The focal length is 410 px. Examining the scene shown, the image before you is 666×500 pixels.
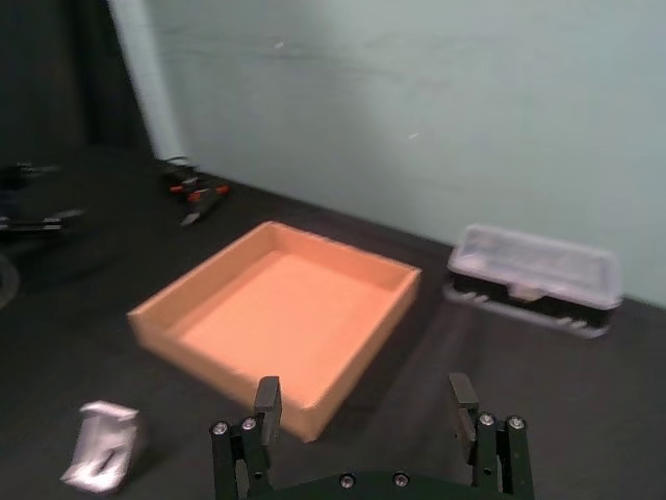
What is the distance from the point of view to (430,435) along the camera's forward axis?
31.7cm

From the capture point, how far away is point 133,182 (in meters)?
0.699

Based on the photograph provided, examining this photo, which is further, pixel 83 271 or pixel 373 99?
pixel 373 99

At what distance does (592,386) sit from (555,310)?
0.249 feet

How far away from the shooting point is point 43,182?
69.9 centimetres

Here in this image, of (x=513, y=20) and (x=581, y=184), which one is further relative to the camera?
(x=581, y=184)

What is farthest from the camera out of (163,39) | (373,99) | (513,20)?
(163,39)

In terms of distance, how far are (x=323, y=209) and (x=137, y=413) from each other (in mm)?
372

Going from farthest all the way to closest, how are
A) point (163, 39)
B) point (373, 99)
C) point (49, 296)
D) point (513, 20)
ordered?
point (163, 39) > point (373, 99) > point (513, 20) > point (49, 296)

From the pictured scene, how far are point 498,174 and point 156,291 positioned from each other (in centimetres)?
58.7

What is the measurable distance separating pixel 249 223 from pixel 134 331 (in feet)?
0.750

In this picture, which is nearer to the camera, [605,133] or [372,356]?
[372,356]

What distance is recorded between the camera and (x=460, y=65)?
673 millimetres

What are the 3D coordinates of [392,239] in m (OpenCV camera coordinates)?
(0.081, -0.016, 0.550)

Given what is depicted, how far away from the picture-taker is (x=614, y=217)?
0.653 metres

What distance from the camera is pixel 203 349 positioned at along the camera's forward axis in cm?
38.8

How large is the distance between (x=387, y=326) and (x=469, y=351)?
8.2cm

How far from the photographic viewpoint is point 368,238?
553 millimetres

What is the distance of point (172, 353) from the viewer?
36.4 cm

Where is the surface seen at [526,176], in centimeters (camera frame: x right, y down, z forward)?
(33.2, -12.7, 70.0)

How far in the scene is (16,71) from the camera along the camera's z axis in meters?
0.794

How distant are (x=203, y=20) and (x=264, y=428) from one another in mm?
1017

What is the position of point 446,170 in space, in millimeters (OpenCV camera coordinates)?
(217, -152, 774)
